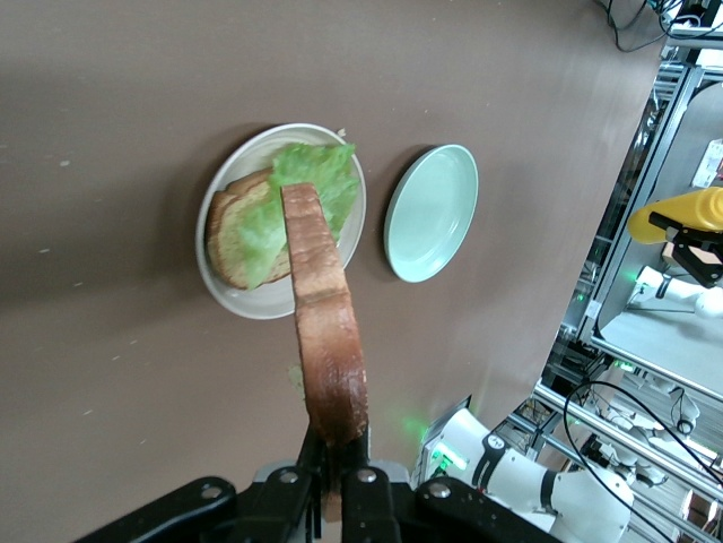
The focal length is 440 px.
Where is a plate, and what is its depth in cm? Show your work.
Pixel: (430, 214)
Endpoints: (407, 281), (453, 145)
Size in the image = √((453 − 407)² + (281 − 145)²) = 144 px
True size ≈ 19.5 cm
Depth = focal length × true size ÷ size in the image = 440 × 19.5 ÷ 144 = 59.6 cm
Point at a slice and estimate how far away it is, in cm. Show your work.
Pixel: (330, 345)
Endpoints: (295, 317), (352, 310)
Size in the image = √((352 − 295)² + (317 − 310)²) = 57 px
True size ≈ 1.8 cm
Depth = focal length × true size ÷ size in the image = 440 × 1.8 ÷ 57 = 13.9 cm
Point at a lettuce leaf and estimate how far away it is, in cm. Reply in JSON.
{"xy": [324, 166], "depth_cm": 40.8}
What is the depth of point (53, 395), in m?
0.348
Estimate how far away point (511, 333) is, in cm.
115.6
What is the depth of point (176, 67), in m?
0.320
